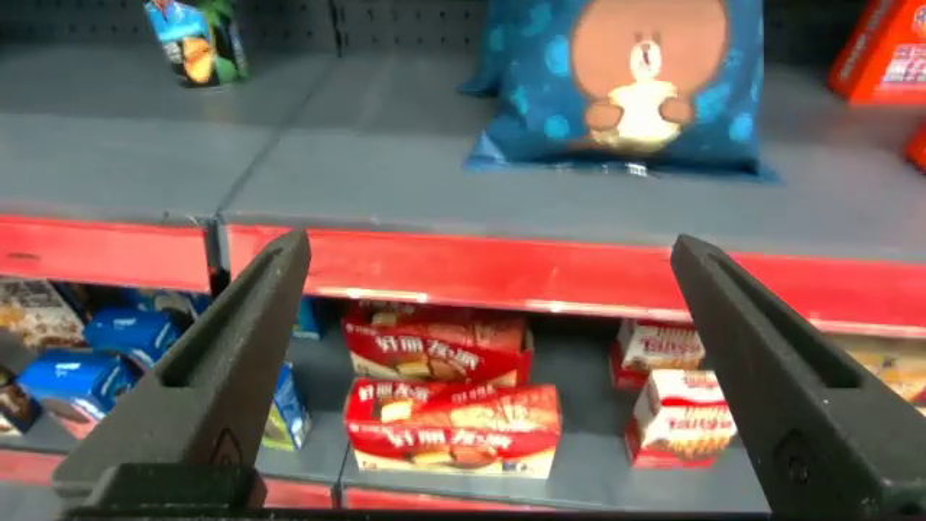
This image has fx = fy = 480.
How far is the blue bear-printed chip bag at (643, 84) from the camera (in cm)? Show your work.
True size ≈ 15.3 cm
Opposite edges: (502, 80), (759, 88)
Apparent size = √((759 - 502)² + (88 - 80)²) = 257 px
Depth = focal length × true size / apparent size = 480 × 15.3 / 257 = 28.6 cm
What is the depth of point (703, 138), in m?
0.288
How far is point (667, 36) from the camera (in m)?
0.262
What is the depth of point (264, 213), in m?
0.295
